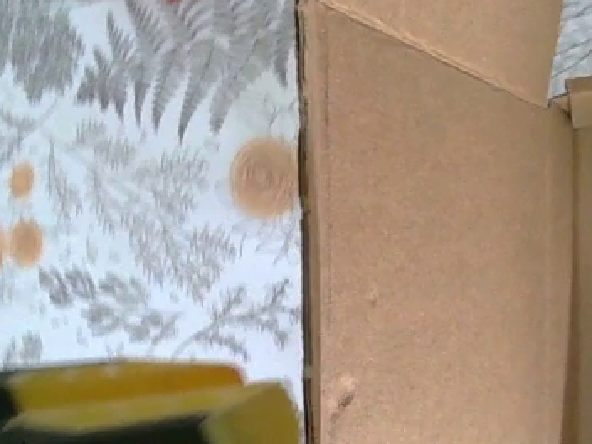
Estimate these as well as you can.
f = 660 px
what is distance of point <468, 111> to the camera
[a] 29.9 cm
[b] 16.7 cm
b
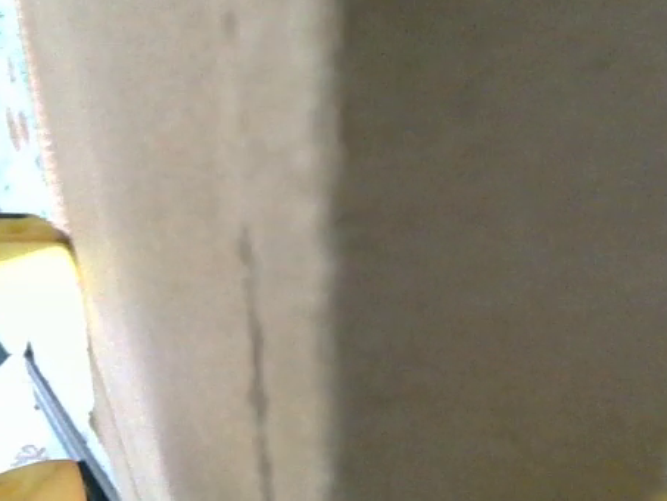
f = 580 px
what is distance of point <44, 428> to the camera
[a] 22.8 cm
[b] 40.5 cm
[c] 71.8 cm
c
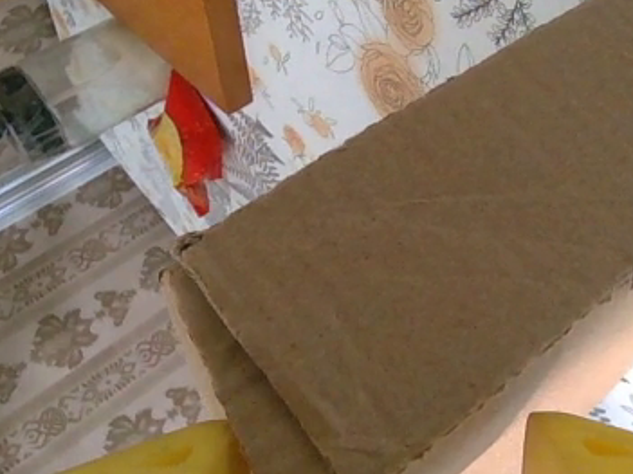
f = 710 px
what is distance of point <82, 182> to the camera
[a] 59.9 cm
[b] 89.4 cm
b
